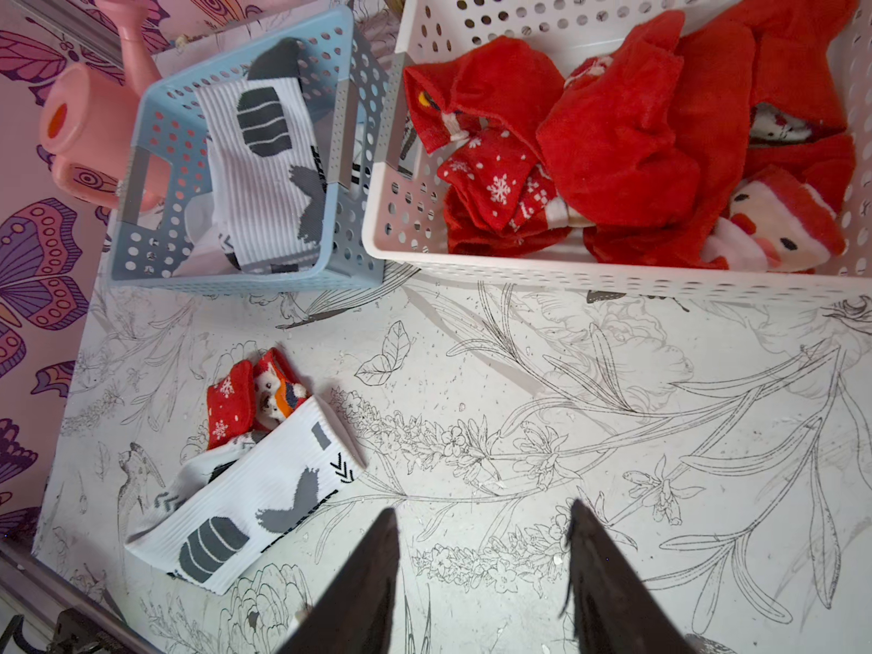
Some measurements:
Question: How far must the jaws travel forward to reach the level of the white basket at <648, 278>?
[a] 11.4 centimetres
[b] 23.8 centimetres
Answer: [a]

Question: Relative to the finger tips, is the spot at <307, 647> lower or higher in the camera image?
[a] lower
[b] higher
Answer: [a]

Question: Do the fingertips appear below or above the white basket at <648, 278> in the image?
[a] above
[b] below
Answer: [b]

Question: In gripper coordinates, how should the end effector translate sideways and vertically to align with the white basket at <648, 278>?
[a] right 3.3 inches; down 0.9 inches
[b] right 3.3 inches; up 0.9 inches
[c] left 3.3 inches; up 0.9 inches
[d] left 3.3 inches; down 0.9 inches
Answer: [b]

